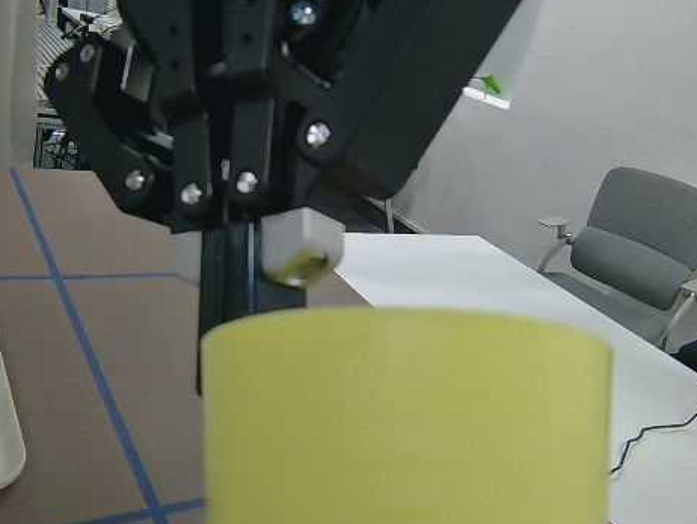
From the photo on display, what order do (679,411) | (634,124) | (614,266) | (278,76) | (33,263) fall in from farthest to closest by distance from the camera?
(634,124) → (614,266) → (679,411) → (33,263) → (278,76)

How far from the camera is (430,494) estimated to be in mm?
107

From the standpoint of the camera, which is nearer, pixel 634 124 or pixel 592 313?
pixel 592 313

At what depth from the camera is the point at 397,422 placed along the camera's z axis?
107 millimetres

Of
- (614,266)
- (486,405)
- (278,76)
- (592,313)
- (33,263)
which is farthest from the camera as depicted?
(614,266)

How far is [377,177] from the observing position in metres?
0.156

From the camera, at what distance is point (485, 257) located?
1.624 m

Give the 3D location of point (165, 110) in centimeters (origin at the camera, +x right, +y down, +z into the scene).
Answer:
(-4.6, -3.8, 17.3)

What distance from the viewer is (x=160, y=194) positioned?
17.9 cm

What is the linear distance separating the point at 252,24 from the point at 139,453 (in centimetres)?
51.1

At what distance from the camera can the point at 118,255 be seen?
0.935 meters

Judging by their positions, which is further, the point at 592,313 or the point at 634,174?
the point at 634,174

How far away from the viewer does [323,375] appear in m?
0.109

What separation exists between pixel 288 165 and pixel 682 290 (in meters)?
2.480

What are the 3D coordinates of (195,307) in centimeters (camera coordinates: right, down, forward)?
(-18.9, 5.6, 85.6)

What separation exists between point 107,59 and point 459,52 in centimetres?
9.9

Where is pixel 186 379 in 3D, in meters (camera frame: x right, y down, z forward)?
(-0.166, 0.121, 0.711)

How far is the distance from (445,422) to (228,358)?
3.9 cm

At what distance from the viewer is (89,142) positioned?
18.8 centimetres

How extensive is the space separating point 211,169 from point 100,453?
1.604 feet

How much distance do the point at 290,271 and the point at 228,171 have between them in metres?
0.027

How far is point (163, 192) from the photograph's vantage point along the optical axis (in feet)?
0.588

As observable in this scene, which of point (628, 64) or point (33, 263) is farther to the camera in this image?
point (628, 64)
